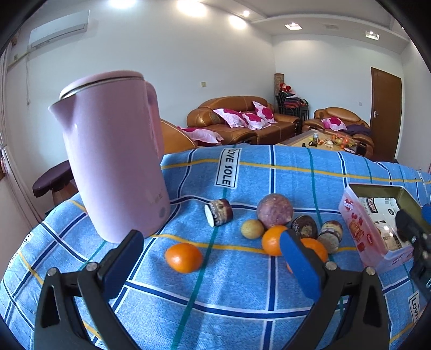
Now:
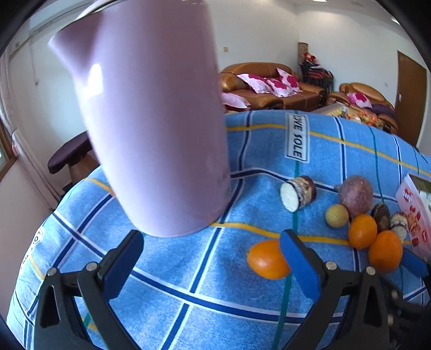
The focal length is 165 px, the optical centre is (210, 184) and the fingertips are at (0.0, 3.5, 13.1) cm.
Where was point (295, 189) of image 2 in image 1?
[210, 208]
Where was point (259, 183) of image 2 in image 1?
[189, 206]
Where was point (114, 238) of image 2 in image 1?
[85, 243]
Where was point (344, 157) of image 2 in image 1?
[274, 180]
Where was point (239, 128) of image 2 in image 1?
[182, 164]
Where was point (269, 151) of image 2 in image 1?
[202, 182]
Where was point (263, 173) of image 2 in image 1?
[194, 199]
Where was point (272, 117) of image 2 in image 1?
[208, 153]
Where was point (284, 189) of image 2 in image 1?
[206, 209]
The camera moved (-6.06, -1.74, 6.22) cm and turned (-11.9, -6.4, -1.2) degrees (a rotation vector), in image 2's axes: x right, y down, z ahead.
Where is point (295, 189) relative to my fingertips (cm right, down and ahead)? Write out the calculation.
In image 1: (210, 208)
Lens distortion: too large to triangulate
Depth by eye: about 14.9 cm
Right of the camera: about 8.4 cm
Down from the camera: about 0.5 cm
Offset = (right, down, depth) - fingertips = (8.4, 0.5, 14.9) - (0.0, 3.5, 13.1) = (8.4, -3.0, 1.8) cm
Between the fingers? no
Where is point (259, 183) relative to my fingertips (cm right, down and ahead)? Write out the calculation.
In image 1: (189, 206)
Lens distortion: small
With the camera's turn undone = (189, 206) rotated by (11.9, 6.4, 1.2) degrees = (208, 171)
Disparity in x = 208 - 259 = -51 px
Pixels from centre = 208 - 210 = -2 px
Depth = (focal length * move right - pixels from centre * move ahead) / disparity = (165 * (-6.06) - (-2) * 6.22) / (-51) = (-999.9 - (-12.44)) / (-51) = -987.46 / (-51) = 19.4 cm
Right of the camera = (x - centre x) * depth / focal length = (259 - 210) * 19.4 / 165 = 5.8 cm
Down from the camera = (y - centre y) * depth / focal length = (183 - 184) * 19.4 / 165 = -0.1 cm
Offset = (right, down, depth) - fingertips = (5.8, -0.1, 19.4) - (0.0, 3.5, 13.1) = (5.8, -3.6, 6.3) cm
Between the fingers? no
